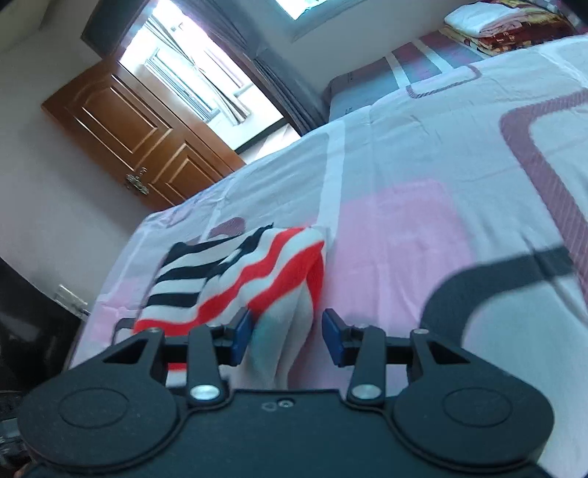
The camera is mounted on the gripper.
A string stretched from the bed sheet located at (422, 228) to the spot at (260, 36) would measure 173.0 centimeters.
A string stretched from the wooden door located at (139, 139) to the spot at (474, 193) would measure 206.9 centimeters.
A string stretched from the spot at (501, 351) to the spot at (136, 198) would measure 203.8 centimeters.
A string stretched from the spot at (511, 363) to the spot at (453, 135) would measure 21.3 centimeters.
From the look of it, the wooden door located at (139, 139) is 163.9 centimeters from the camera.
